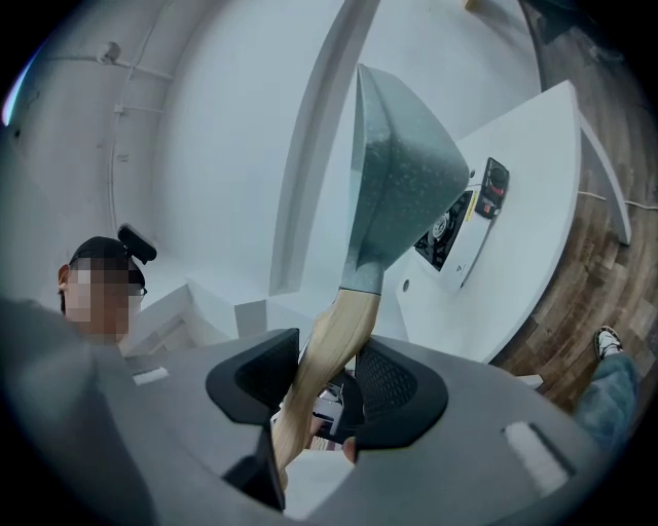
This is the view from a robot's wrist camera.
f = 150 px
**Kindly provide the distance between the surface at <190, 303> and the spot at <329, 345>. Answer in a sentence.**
The Euclidean distance from the surface at <190, 303> to the spot at <329, 345> measures 1.519 m.

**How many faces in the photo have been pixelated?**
One face has been pixelated.

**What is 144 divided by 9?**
16

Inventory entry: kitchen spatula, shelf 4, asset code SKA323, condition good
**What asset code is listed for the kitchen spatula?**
SKA323

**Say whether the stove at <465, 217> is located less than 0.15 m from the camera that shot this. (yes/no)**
No

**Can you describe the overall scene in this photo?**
A wide fisheye view shows a gripper with black jaws holding a grey-green utensil with a wooden handle in a pale-walled room. Behind it is a white table with a portable stove on it, standing on a wood-look floor. A person in a dark cap is at the left, and someone's leg and shoe can be seen at the right.

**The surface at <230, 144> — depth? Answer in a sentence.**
The z-distance from the camera to the surface at <230, 144> is 0.677 m.

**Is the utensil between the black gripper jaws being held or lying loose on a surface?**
It is being held between the jaws.

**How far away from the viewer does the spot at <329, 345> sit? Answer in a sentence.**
The camera sees the spot at <329, 345> at a depth of 0.087 m.

